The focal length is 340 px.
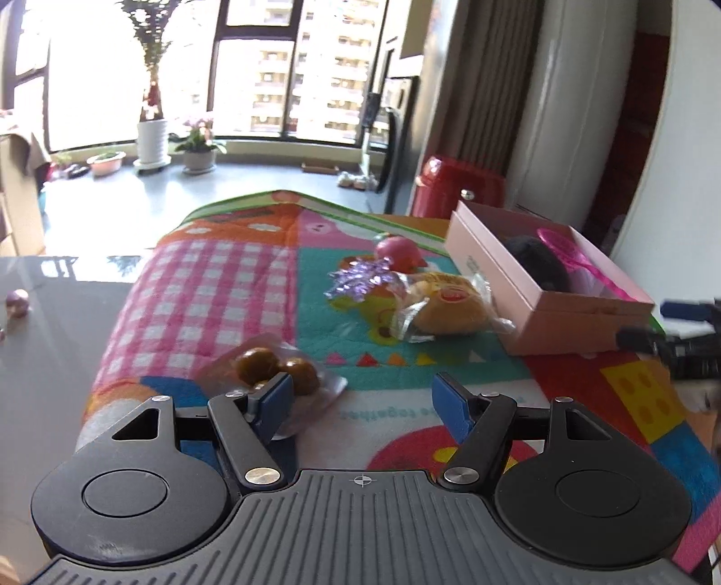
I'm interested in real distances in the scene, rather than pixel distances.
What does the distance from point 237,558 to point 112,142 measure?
137.05 inches

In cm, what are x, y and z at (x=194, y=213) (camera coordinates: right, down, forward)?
(-22.5, -11.2, 40.4)

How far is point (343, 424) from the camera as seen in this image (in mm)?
192

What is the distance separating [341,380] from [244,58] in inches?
115.82

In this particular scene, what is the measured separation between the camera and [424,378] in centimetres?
23.4

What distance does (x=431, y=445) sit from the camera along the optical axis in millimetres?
188

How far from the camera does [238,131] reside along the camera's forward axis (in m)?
2.53

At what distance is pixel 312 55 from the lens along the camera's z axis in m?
2.22

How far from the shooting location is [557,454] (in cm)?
6.1

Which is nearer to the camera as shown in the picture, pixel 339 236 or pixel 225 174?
pixel 339 236

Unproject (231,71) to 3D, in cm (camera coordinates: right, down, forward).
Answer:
(-108.1, -186.4, 218.8)

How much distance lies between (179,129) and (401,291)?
280.3 cm

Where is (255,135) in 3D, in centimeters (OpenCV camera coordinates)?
(-91.2, -138.4, 256.7)

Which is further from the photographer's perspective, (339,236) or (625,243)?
(625,243)

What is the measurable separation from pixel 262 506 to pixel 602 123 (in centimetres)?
120.3

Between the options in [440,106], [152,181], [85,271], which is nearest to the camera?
[440,106]

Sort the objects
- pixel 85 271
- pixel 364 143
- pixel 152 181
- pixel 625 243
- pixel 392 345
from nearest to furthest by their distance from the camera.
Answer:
pixel 392 345, pixel 625 243, pixel 85 271, pixel 152 181, pixel 364 143

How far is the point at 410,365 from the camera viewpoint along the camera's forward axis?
243 mm

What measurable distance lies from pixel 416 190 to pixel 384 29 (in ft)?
7.09

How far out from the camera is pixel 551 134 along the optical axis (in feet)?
2.76

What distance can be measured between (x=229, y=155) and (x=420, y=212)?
220.2 centimetres

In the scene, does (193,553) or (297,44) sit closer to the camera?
(193,553)

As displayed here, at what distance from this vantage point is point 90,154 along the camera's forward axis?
7.097ft
